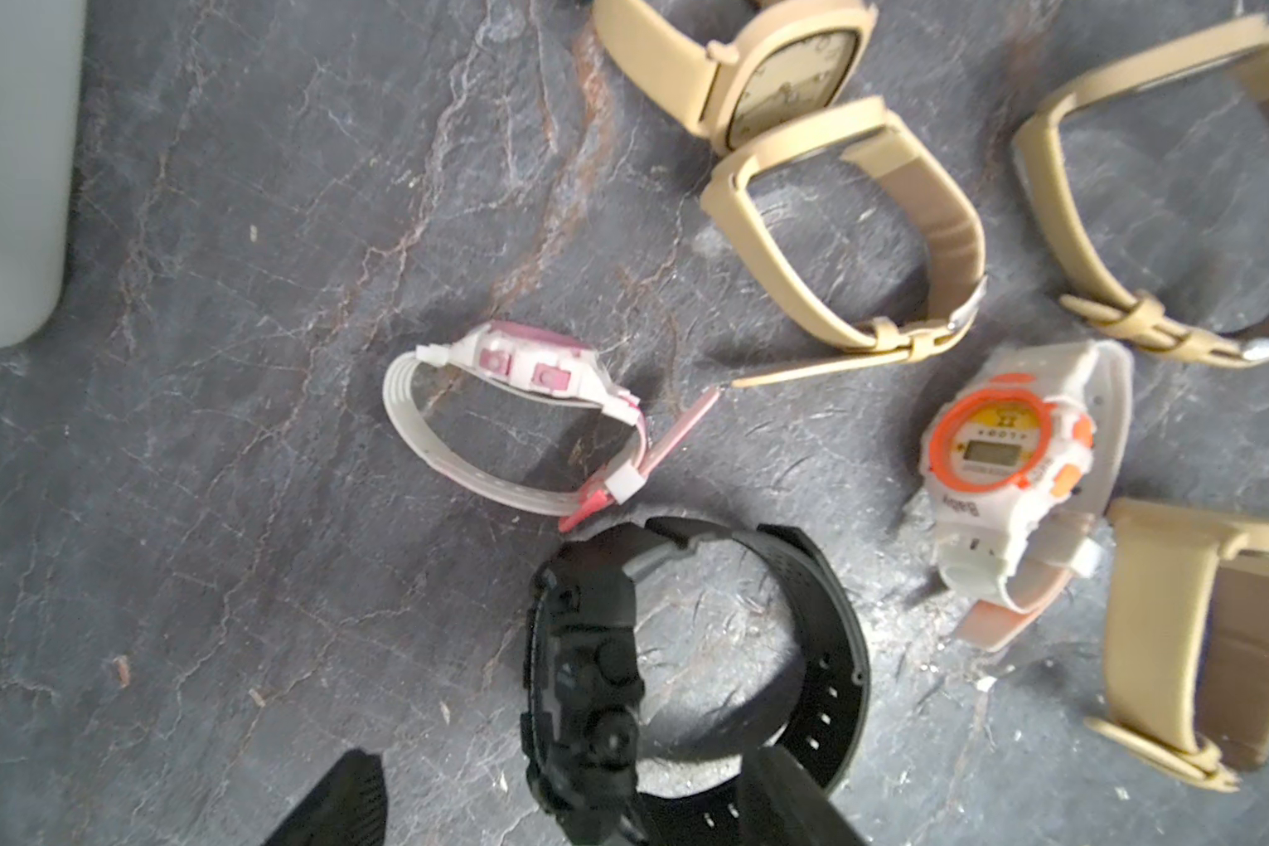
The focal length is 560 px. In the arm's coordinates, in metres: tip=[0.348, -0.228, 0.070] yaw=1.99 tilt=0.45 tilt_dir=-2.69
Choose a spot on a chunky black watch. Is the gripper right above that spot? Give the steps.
Chunky black watch: pixel (581, 669)
Where the gripper would land: (554, 754)
Offset right in the picture ~ 0.005 m
Offset up in the picture ~ 0.015 m
Picture right, in the arm's axes = (cos(yaw), sin(yaw)) = (cos(1.99), sin(1.99)) = (-0.407, 0.913)
Picture up, in the arm's axes = (-sin(yaw), cos(yaw)) = (-0.913, -0.407)
Move = offset right * picture right + offset up * picture up = 0.005 * (-0.407, 0.913) + 0.015 * (-0.913, -0.407) = (-0.016, -0.002) m
Target = tip + move = (0.348, -0.228) + (-0.016, -0.002) = (0.332, -0.230) m
Distance to move = sqrt((-0.016)**2 + (-0.002)**2) = 0.016 m
Lined up (within 0.02 m)? 0.016 < 0.02, so yes
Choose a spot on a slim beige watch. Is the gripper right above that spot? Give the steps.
Slim beige watch: pixel (1189, 580)
Where the gripper would land: (554, 754)
Offset right in the picture ~ 0.138 m
Offset up in the picture ~ 0.026 m
Picture right, in the arm's axes = (cos(yaw), sin(yaw)) = (cos(1.99), sin(1.99)) = (-0.407, 0.913)
Picture up, in the arm's axes = (-sin(yaw), cos(yaw)) = (-0.913, -0.407)
Move = offset right * picture right + offset up * picture up = 0.138 * (-0.407, 0.913) + 0.026 * (-0.913, -0.407) = (-0.080, 0.115) m
Target = tip + move = (0.348, -0.228) + (-0.080, 0.115) = (0.268, -0.113) m
Distance to move = sqrt((-0.080)**2 + 0.115**2) = 0.140 m
Lined up (within 0.02 m)? 0.140 >= 0.02, so no
